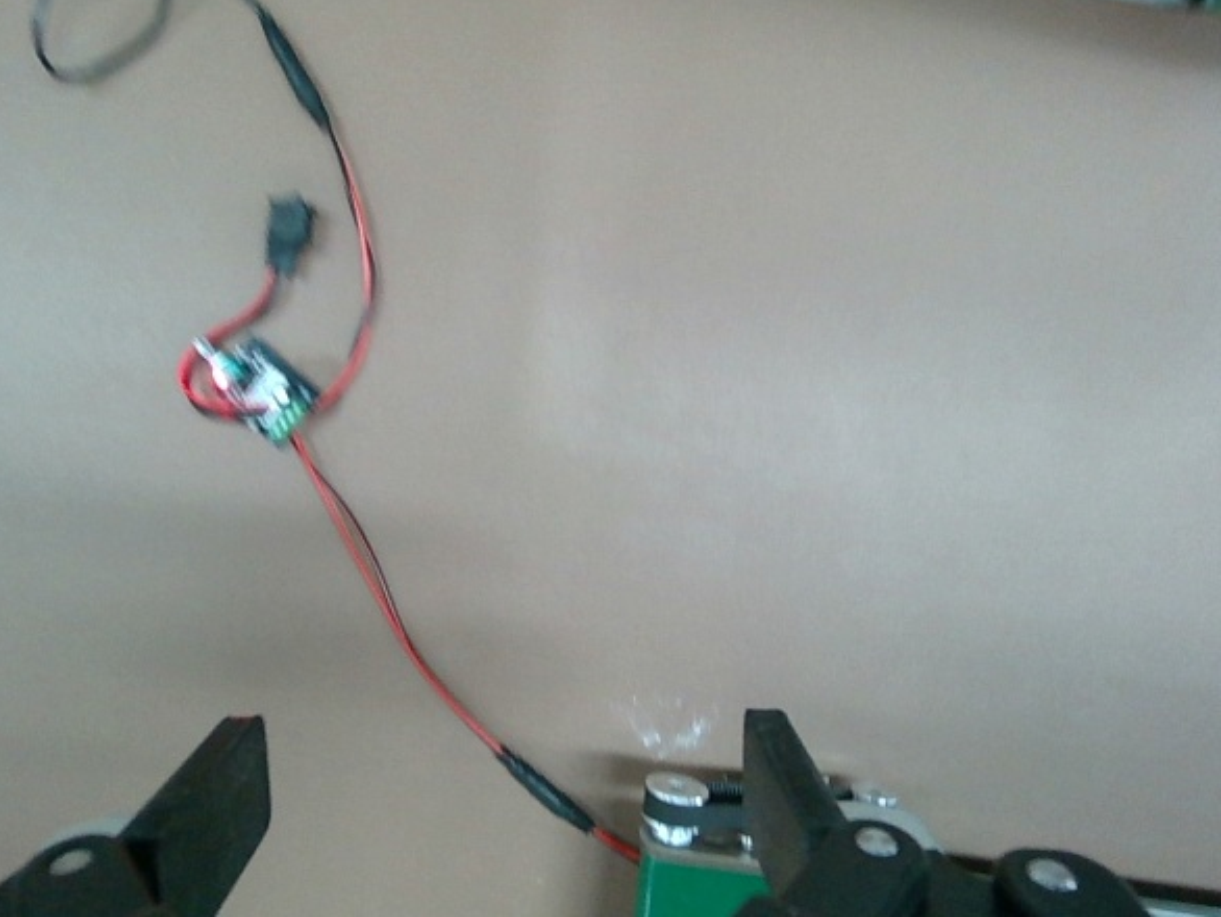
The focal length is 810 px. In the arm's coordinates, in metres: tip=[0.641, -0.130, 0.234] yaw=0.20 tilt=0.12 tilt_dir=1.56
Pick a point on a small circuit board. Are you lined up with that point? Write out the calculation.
Small circuit board: at (273, 397)
Going straight down, the gripper lands at: (530, 561)
Offset right in the image: about -0.125 m
Offset up in the image: about 0.087 m
Image right, in the arm's axes = (cos(yaw), sin(yaw)) = (cos(0.20), sin(0.20)) = (0.980, 0.199)
Image up, in the arm's axes = (-sin(yaw), cos(yaw)) = (-0.199, 0.980)
Move = offset right * image right + offset up * image up = -0.125 * (0.980, 0.199) + 0.087 * (-0.199, 0.980) = (-0.140, 0.060) m
New position = tip + move = (0.641, -0.130) + (-0.140, 0.060) = (0.501, -0.070) m
Distance to move = sqrt((-0.140)^2 + 0.060^2) = 0.152 m
Lined up (within 0.02 m)? 0.152 >= 0.02, so no
